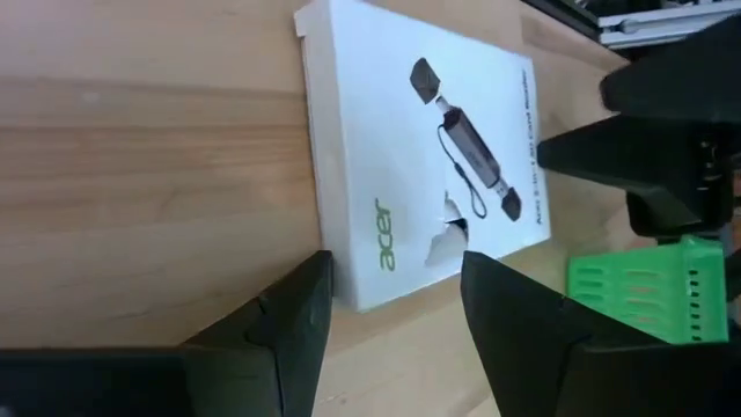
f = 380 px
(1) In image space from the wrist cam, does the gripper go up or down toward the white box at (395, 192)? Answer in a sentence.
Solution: To point right at the white box, the image-frame shift for the gripper is up.
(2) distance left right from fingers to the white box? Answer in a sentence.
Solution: The left-right offset of the white box with respect to the end effector is 0.3 cm to the left.
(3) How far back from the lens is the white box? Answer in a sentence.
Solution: The white box has a depth from the camera of 10.9 cm.
